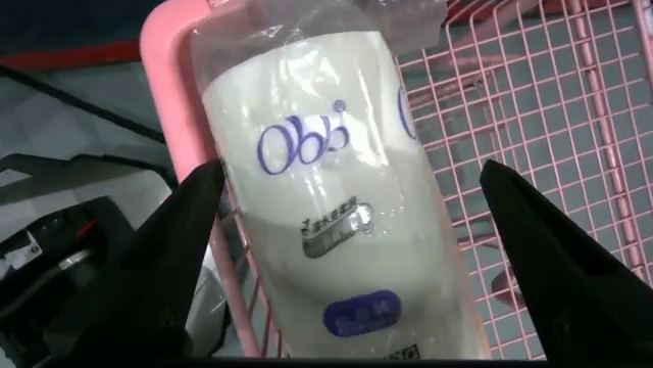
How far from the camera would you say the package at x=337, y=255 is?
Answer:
Close to 98 mm.
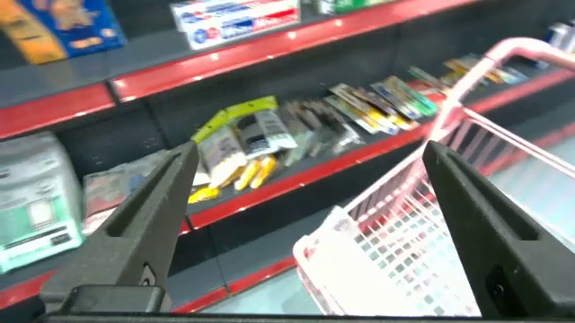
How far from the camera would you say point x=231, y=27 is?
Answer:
Close to 519 mm.
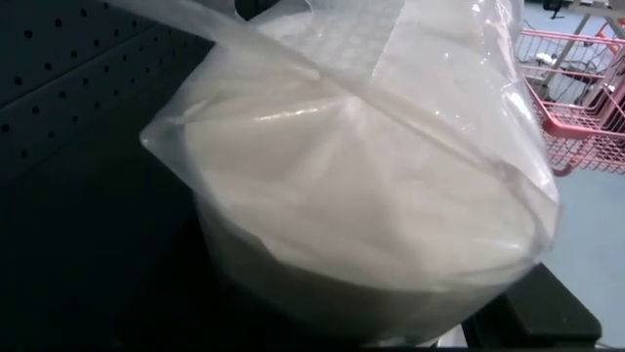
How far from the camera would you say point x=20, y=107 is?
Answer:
Close to 272 mm.
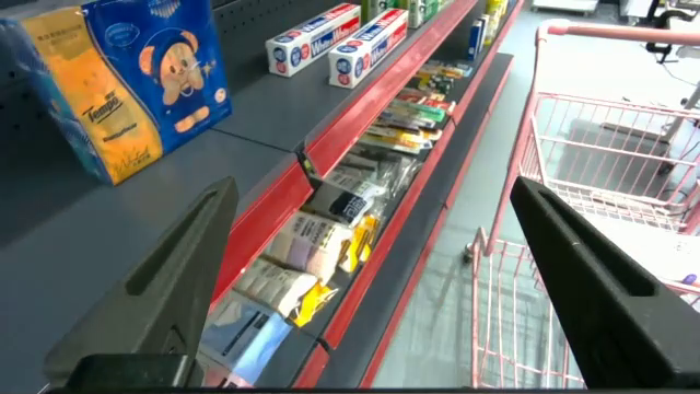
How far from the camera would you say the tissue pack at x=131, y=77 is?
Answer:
Close to 314 mm.
